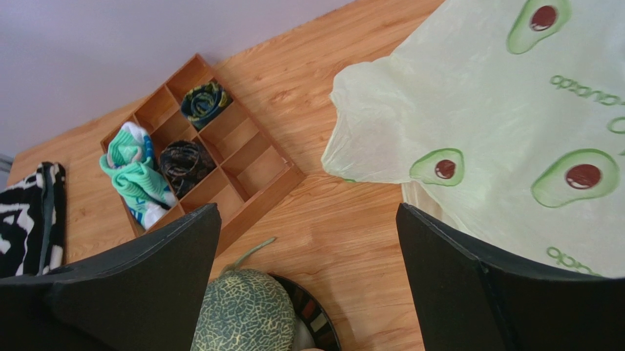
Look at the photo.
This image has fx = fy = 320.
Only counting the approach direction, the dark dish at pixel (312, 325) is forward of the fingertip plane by 15 mm.
